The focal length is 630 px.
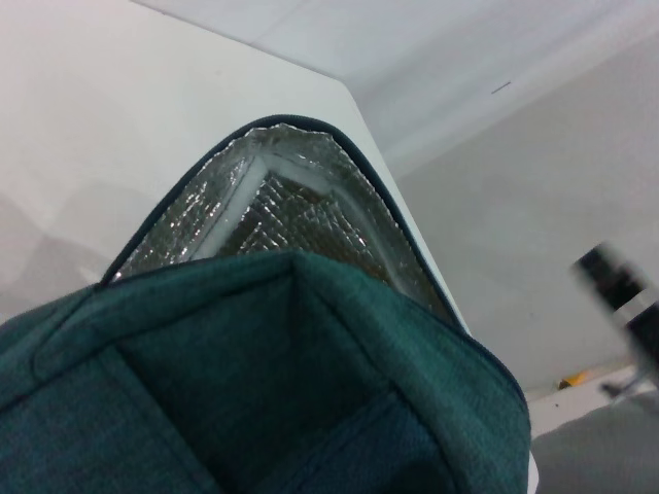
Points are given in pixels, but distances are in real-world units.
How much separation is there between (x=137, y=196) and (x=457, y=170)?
125.9 centimetres

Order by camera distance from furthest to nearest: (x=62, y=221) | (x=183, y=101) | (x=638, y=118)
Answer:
(x=638, y=118)
(x=183, y=101)
(x=62, y=221)

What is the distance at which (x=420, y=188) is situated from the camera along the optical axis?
1.603 metres

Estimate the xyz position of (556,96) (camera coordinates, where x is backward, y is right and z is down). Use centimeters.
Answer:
(-145.7, 53.7, -35.5)

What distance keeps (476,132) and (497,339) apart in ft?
1.740

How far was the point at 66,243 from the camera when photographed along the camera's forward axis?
0.332 m

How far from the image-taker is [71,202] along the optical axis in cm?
34.8

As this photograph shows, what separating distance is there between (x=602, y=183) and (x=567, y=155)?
3.98 inches

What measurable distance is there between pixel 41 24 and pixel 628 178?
1362mm

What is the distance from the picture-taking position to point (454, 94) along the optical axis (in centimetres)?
112.2

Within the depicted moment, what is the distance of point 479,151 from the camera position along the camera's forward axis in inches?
60.43

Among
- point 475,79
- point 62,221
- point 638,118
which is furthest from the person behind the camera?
point 638,118

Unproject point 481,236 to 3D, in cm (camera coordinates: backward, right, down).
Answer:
(-157.4, 39.6, -3.5)

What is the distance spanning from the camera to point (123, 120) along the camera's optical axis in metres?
0.419

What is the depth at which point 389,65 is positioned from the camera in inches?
33.58

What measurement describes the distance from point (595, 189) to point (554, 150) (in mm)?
130

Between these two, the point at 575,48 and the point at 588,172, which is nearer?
the point at 575,48

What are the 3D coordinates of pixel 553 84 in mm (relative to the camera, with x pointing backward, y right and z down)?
(-1403, 510, -367)

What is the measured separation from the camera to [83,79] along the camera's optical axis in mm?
404

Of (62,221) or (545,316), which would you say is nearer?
(62,221)

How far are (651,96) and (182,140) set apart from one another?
127.0 cm

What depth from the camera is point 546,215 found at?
1516 millimetres

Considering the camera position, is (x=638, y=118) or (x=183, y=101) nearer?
(x=183, y=101)
